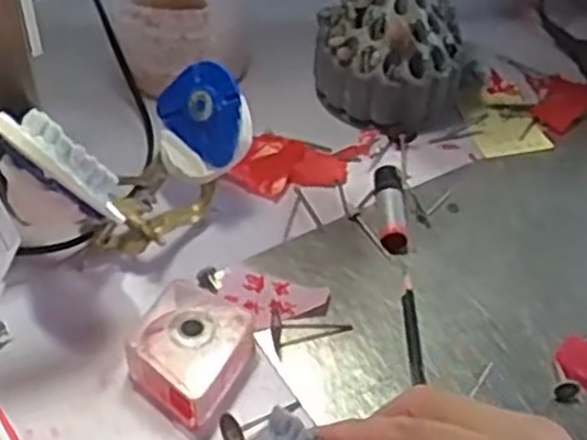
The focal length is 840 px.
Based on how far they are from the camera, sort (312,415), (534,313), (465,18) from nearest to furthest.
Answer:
(312,415)
(534,313)
(465,18)

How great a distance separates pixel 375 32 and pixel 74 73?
0.204 meters

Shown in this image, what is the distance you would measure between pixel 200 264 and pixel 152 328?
0.070m

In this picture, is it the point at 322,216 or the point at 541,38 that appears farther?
the point at 541,38

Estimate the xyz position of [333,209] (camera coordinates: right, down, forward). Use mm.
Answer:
(26, -6, 546)

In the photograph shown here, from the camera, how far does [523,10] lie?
2.329ft

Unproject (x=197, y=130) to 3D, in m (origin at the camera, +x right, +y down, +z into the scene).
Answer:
(-0.058, -0.054, 0.511)

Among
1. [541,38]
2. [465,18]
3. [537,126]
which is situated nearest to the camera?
[537,126]

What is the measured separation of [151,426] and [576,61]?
433 mm

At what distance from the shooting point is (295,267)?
512 millimetres

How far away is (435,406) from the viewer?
1.048ft

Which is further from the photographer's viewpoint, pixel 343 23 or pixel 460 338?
pixel 343 23

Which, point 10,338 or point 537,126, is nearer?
point 10,338

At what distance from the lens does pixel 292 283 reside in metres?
0.498

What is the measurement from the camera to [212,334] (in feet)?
1.454

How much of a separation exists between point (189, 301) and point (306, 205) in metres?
0.115

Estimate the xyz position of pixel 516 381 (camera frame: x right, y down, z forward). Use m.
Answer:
(0.123, 0.090, 0.461)

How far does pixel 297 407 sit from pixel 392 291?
9.6cm

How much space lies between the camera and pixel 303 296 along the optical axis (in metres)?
0.487

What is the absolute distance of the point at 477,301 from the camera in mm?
496

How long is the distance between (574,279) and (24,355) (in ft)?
1.057

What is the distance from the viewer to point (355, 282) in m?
0.499

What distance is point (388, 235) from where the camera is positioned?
20.21 inches
